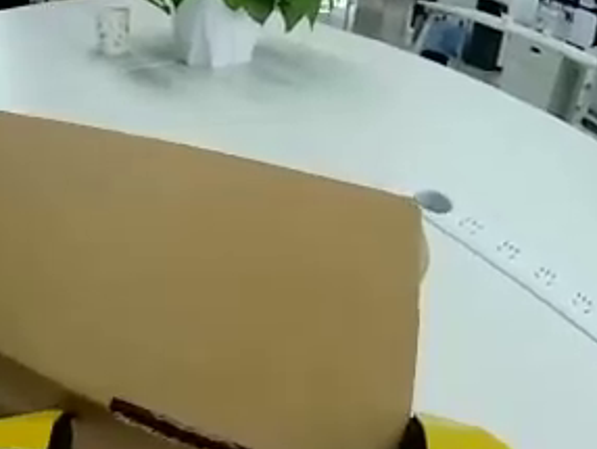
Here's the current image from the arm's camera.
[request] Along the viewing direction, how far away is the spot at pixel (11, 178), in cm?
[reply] ~17 cm
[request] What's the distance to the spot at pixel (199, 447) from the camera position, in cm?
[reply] ~10 cm
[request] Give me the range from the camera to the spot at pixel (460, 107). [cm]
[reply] ~70 cm
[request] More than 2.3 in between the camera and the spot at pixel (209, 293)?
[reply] Yes
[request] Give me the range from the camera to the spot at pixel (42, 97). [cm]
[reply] ~51 cm
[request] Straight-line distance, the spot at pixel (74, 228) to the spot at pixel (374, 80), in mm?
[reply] ~677 mm
